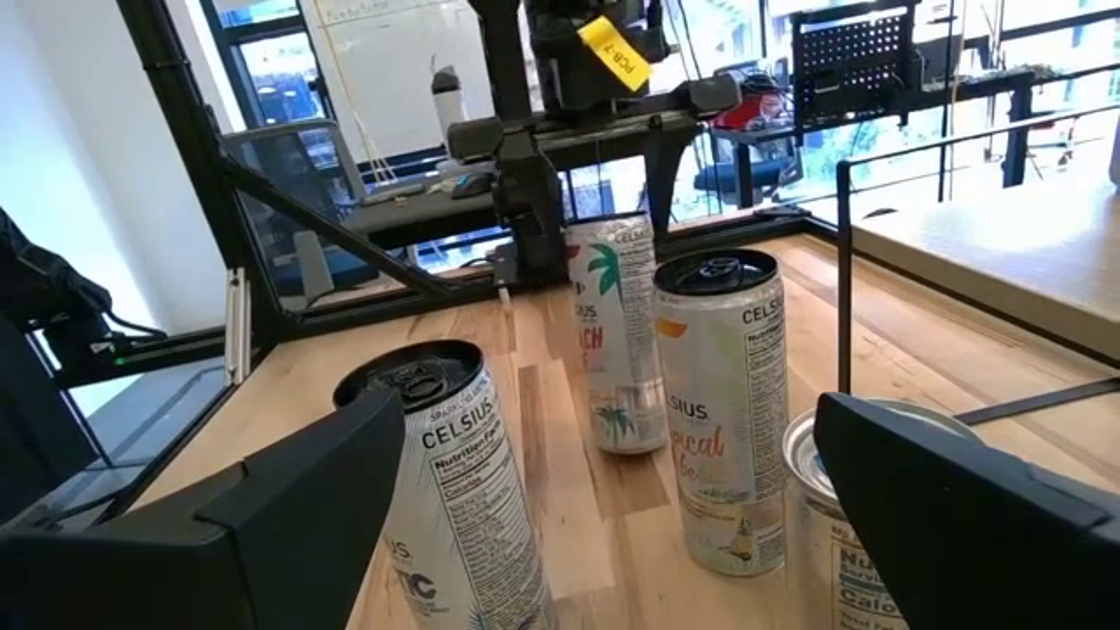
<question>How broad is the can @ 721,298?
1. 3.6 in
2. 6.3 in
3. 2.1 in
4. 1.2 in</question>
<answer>3.</answer>
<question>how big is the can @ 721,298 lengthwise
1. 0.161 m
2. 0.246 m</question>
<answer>1.</answer>
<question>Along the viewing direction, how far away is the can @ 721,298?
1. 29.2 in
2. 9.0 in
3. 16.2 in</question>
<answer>2.</answer>
